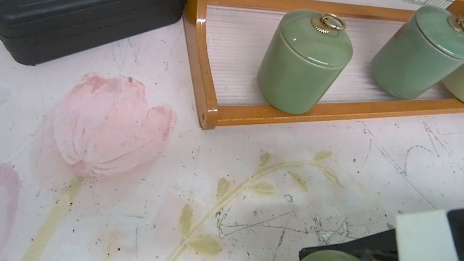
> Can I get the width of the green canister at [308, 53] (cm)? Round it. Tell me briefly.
The estimated width of the green canister at [308, 53] is 7 cm.
